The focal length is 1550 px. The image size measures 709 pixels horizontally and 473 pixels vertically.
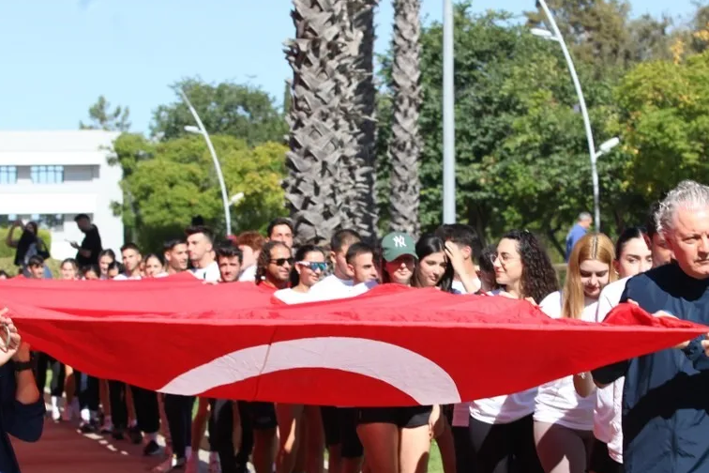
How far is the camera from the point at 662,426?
5.76 metres

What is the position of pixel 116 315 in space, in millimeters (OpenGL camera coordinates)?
(-1027, -343, -6754)

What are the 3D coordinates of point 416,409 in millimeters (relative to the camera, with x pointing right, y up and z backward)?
(382, -1061, -9486)

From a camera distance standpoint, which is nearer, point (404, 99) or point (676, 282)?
point (676, 282)

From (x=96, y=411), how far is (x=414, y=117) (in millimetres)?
7388

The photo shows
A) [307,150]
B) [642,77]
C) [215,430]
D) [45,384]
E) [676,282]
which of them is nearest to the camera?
[676,282]

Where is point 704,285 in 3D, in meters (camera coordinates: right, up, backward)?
(1.34, -0.19, -5.88)

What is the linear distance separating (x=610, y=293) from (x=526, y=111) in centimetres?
5451

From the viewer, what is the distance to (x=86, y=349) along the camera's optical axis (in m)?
6.78

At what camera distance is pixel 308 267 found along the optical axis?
11220 millimetres

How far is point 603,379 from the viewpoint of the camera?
6160mm

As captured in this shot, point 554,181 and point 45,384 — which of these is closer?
point 45,384

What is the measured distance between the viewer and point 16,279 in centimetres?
1134

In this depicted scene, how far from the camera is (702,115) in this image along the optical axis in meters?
48.3

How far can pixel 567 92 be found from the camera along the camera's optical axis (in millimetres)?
59891

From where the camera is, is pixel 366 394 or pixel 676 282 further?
pixel 366 394

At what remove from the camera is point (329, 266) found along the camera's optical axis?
465 inches

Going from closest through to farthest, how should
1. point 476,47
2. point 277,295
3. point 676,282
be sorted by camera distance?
1. point 676,282
2. point 277,295
3. point 476,47

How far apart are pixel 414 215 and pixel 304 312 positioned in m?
15.8

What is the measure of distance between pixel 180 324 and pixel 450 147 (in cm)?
1984

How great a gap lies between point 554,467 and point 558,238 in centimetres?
5607

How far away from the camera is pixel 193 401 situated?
1648 centimetres

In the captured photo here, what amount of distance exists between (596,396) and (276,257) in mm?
4898
